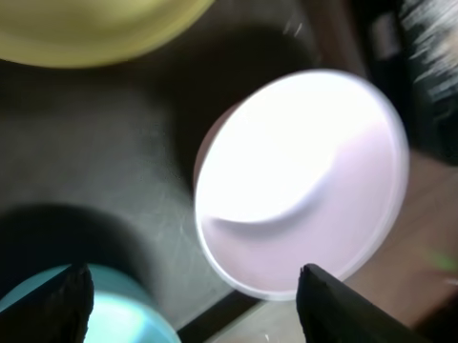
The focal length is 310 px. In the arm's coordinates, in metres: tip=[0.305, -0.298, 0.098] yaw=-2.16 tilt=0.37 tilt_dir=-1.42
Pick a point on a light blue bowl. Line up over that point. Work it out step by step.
Light blue bowl: at (126, 322)
Spot straight below the gripper: (144, 194)
Error right in the image ~ -0.014 m
Error up in the image ~ -0.087 m
Image right, in the arm's axes = (cos(yaw), sin(yaw)) = (cos(-2.16), sin(-2.16)) = (-0.556, -0.831)
Image up, in the arm's axes = (-sin(yaw), cos(yaw)) = (0.831, -0.556)
Move = error right * image right + error up * image up = -0.014 * (-0.556, -0.831) + (-0.087) * (0.831, -0.556) = (-0.065, 0.060) m
New position = tip + move = (0.305, -0.298) + (-0.065, 0.060) = (0.240, -0.238) m
Distance to move = sqrt((-0.065)**2 + 0.060**2) = 0.088 m
Already lined up (within 0.02 m)? 0.088 >= 0.02, so no
